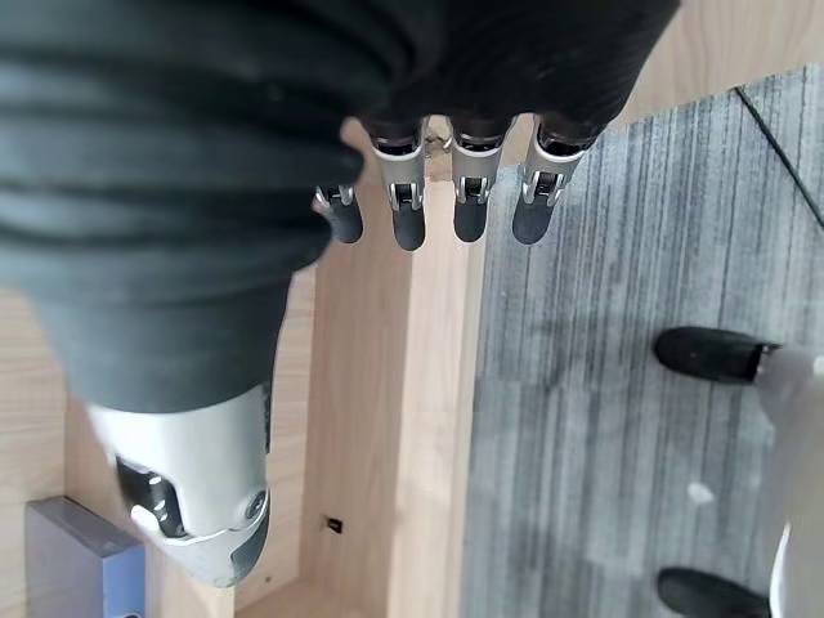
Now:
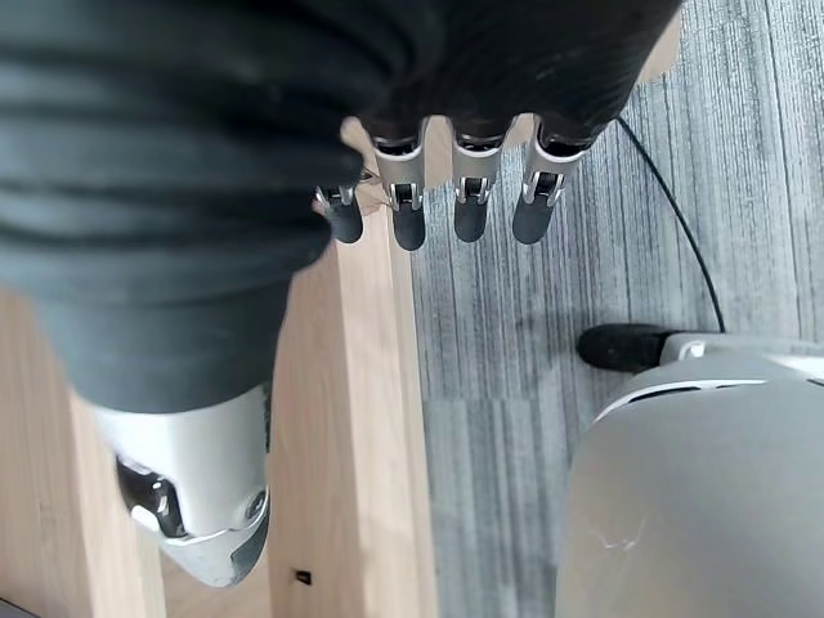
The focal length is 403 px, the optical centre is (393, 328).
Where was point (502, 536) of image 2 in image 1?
[538, 521]
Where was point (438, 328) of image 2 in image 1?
[504, 307]
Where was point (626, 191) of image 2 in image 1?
[741, 187]
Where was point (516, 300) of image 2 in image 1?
[595, 288]
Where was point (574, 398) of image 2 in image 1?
[641, 397]
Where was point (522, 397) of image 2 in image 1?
[582, 388]
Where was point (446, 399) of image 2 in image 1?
[501, 379]
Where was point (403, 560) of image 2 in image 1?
[435, 526]
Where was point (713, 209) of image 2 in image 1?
out of view
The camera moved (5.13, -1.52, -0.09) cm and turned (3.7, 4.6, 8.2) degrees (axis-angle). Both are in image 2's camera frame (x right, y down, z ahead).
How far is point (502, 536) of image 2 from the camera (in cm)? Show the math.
In image 1: (538, 521)
Lens distortion: small
Corrected for the turn = (538, 521) rotated by (-3.7, -4.6, -8.2) degrees = (534, 527)
Parallax in x = 534 - 502 = 32 px
Pixels from centre = 534 - 393 = 141 px
Depth = (focal length × move right - pixels from centre × move ahead) / parallax = (403 × 5.13 - 141 × (-0.09)) / 32 = (2067.39 - (-12.69)) / 32 = 2080.08 / 32 = 65.0 cm
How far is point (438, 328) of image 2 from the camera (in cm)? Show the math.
In image 1: (504, 307)
Lens distortion: small
Corrected for the turn = (504, 307) rotated by (-3.7, -4.6, -8.2) degrees = (468, 320)
Parallax in x = 468 - 438 = 30 px
Pixels from centre = 468 - 393 = 75 px
Depth = (focal length × move right - pixels from centre × move ahead) / parallax = (403 × 5.13 - 75 × (-0.09)) / 30 = (2067.39 - (-6.75)) / 30 = 2074.14 / 30 = 69.1 cm
